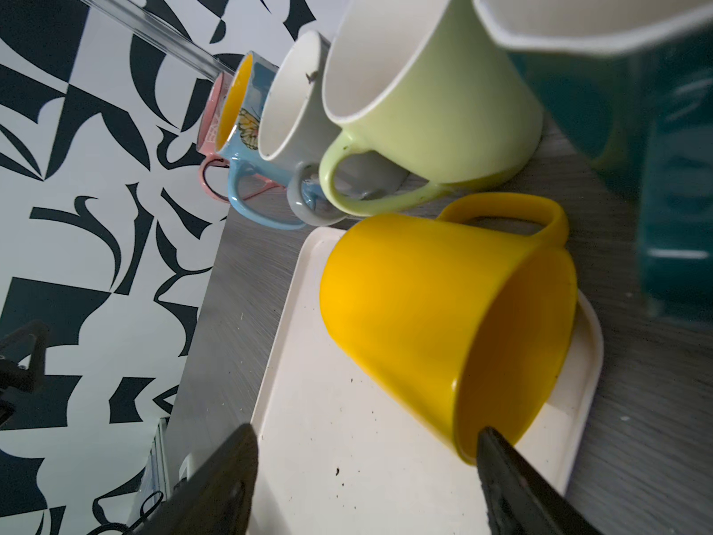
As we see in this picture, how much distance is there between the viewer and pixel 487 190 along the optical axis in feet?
0.582

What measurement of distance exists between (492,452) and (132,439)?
87.7cm

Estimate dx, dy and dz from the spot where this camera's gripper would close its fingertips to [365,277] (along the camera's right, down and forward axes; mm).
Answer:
(-1, -47, 35)

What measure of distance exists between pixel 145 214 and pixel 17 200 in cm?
17.3

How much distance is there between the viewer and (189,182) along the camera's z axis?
66.0cm

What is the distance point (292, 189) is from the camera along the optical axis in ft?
0.635

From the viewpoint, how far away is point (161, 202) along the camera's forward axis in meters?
0.642

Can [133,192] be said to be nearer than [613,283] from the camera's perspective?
No

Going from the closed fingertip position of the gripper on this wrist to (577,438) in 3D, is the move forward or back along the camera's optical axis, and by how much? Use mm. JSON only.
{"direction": "forward", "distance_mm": 26}

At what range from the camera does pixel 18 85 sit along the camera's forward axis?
50.5cm

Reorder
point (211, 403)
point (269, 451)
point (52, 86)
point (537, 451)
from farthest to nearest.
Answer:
point (52, 86) > point (211, 403) > point (269, 451) > point (537, 451)

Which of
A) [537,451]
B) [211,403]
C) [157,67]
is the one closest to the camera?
[537,451]

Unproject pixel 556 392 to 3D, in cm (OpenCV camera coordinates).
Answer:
(9.0, 5.3, 13.1)

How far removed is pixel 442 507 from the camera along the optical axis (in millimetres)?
160

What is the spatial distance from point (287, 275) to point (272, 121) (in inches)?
7.32

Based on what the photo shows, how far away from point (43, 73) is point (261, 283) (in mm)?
505

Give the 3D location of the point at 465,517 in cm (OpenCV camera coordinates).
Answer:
(5.6, 11.9, 15.0)

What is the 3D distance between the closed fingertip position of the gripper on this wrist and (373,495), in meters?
0.138

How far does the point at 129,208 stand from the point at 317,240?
50.7cm

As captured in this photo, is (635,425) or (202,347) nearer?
(635,425)

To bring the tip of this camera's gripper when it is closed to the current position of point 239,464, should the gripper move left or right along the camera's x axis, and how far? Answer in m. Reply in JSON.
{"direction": "left", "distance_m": 0.039}

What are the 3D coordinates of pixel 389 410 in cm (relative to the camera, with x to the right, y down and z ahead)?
(2.2, 9.1, 20.3)

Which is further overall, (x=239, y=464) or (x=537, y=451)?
(x=537, y=451)

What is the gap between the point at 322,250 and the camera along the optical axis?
0.317 meters

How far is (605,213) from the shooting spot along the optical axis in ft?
0.439

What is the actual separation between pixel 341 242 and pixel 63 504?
909 millimetres

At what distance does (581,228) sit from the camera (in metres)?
0.140
